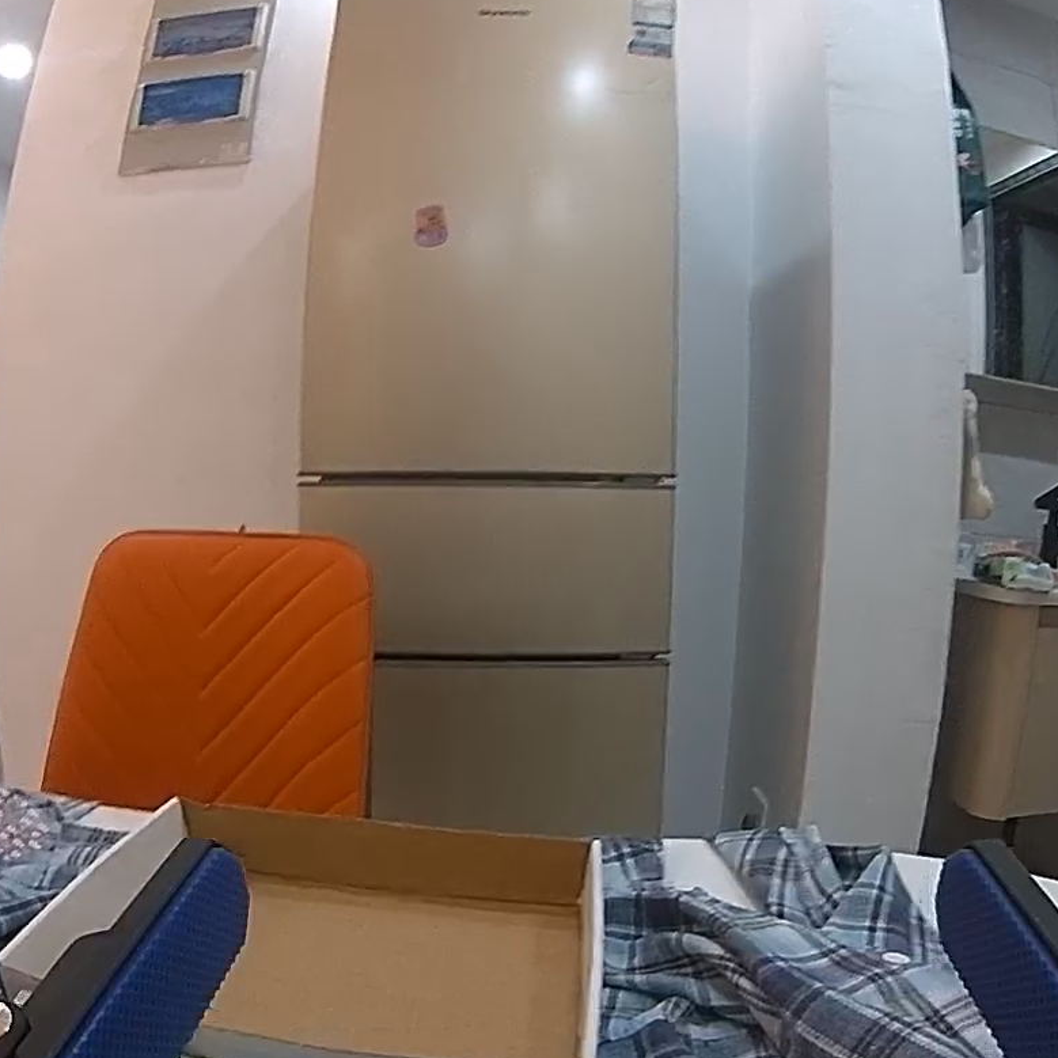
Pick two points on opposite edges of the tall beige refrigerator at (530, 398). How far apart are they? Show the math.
True span ≈ 50.3 cm
Opposite edges: (303, 396), (672, 400)
Span in pixels = sqrt((672 - 303)^2 + (400 - 396)^2) = 369 px
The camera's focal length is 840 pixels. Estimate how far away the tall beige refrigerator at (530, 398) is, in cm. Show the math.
Depth = focal length * true span / span in pixels = 840 * 50.3 / 369 = 114.5 cm
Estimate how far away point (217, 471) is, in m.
1.54
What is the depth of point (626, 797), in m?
1.18
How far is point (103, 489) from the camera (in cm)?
152.2
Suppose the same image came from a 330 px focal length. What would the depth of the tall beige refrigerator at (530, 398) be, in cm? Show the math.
Depth = focal length * true span / span in pixels = 330 * 50.3 / 369 = 45.0 cm
